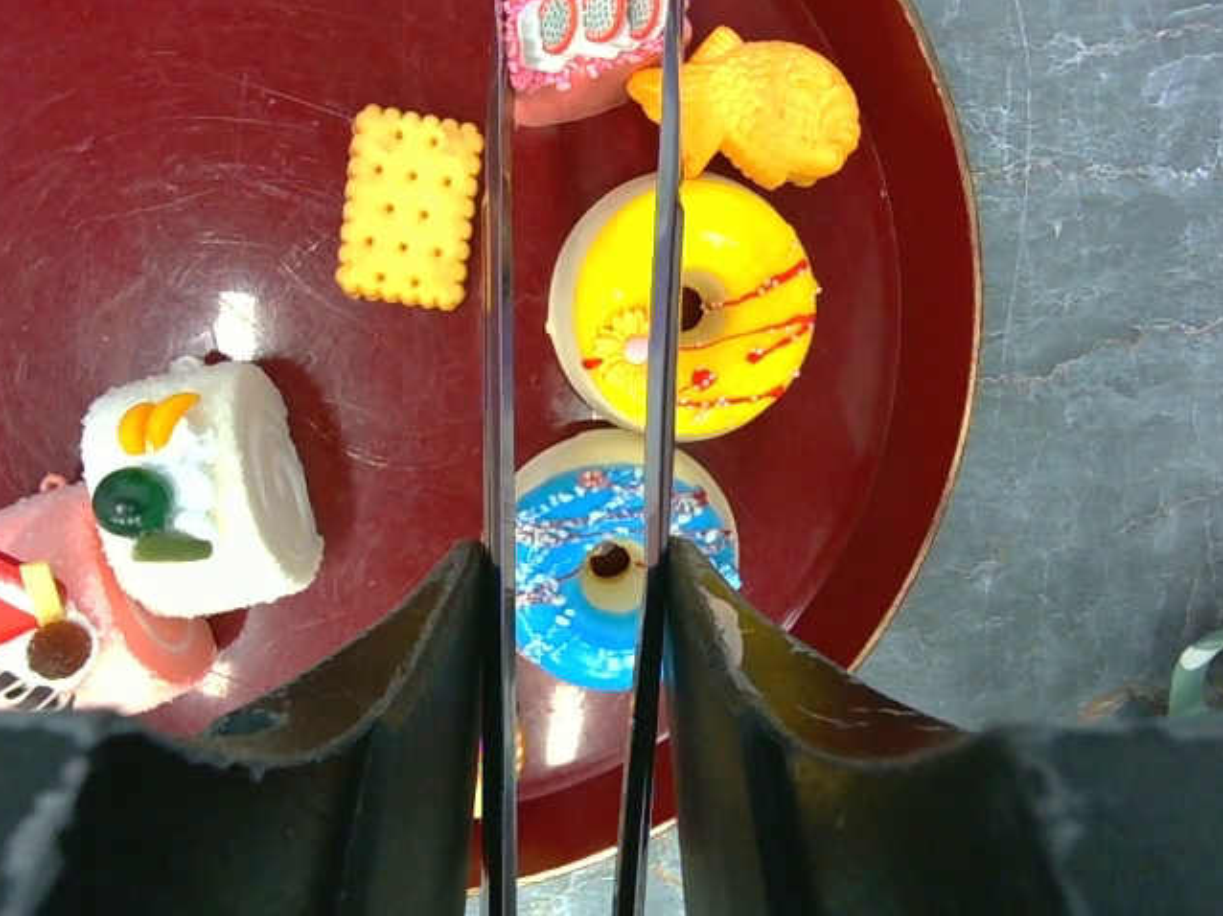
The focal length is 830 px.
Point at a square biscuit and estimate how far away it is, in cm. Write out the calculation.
Location: (416, 154)
Opposite edges: (396, 302), (420, 116)
Size in the image = sqrt((420 - 396)^2 + (302 - 116)^2) = 188 px
True size: about 4.7 cm
Distance from the camera = focal length * true size / size in the image = 830 * 4.7 / 188 = 20.8 cm
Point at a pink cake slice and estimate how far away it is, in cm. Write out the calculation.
Location: (156, 652)
Opposite edges: (30, 497), (164, 700)
Size in the image = sqrt((164 - 30)^2 + (700 - 497)^2) = 243 px
True size: about 5.5 cm
Distance from the camera = focal length * true size / size in the image = 830 * 5.5 / 243 = 18.8 cm
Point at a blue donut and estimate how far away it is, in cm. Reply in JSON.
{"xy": [585, 504], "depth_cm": 20.4}
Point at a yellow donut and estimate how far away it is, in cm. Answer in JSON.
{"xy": [748, 274], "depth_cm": 20.2}
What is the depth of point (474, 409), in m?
0.228
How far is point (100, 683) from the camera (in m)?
0.179
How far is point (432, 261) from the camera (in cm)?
21.2
